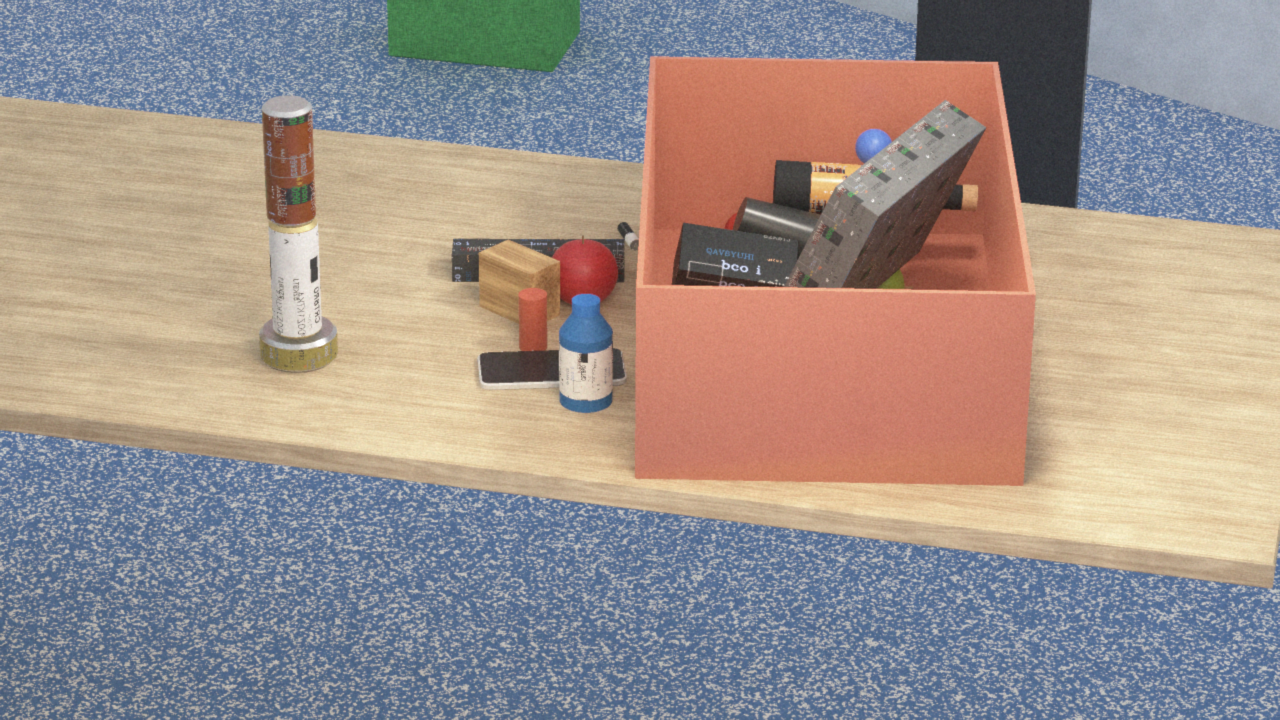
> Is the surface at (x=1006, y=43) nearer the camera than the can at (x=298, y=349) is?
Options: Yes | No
No
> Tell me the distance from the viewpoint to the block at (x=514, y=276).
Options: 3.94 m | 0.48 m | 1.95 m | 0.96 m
3.94 m
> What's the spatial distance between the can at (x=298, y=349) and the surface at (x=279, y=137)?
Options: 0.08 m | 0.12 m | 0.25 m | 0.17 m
0.25 m
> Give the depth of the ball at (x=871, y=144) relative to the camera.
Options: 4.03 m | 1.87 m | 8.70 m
4.03 m
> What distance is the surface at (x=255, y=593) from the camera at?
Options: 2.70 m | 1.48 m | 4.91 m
4.91 m
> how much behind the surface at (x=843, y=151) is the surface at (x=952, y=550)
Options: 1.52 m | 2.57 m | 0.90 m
0.90 m
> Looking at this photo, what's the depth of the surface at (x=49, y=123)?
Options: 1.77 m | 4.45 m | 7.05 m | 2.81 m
4.45 m
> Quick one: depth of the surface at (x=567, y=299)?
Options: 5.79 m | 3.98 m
3.98 m
